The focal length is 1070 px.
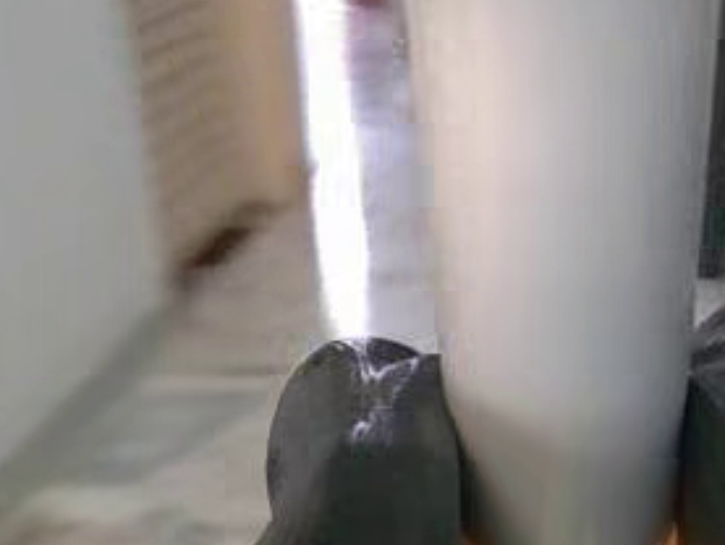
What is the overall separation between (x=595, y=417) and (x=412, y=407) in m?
0.014

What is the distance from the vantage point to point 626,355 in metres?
0.077

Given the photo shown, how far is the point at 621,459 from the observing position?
82mm

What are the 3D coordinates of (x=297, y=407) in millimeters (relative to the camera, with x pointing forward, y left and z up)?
(95, 6, -12)

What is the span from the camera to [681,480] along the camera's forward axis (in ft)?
0.295

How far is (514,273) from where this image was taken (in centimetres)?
7.5

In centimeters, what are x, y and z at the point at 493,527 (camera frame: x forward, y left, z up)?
(8.5, -1.1, -2.1)

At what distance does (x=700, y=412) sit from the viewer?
0.086 meters

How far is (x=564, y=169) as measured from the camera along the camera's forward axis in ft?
0.239

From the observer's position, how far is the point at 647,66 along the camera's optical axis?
0.232 feet

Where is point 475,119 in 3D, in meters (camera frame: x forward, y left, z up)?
(0.071, -0.008, 0.010)

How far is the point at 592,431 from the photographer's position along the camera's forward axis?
0.080 m

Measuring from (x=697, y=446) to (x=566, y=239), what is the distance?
0.96 inches

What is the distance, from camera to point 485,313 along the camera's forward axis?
0.255ft
